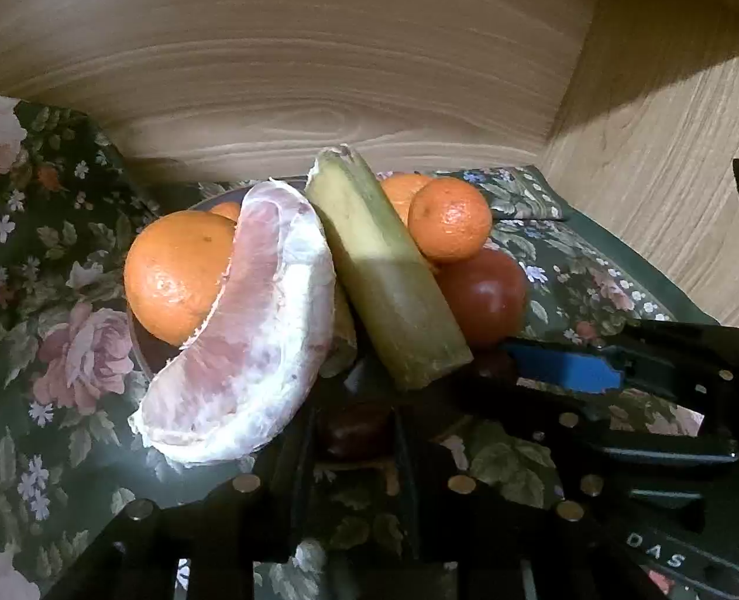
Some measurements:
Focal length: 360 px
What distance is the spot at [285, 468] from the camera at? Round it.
That's 8cm.
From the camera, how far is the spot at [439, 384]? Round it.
Roughly 14cm from the viewpoint.
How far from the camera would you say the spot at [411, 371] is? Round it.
The camera is 14cm from the spot at [411, 371].
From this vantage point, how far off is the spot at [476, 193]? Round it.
Depth: 14cm.
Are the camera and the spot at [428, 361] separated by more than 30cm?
no
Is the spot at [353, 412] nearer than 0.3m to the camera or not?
yes
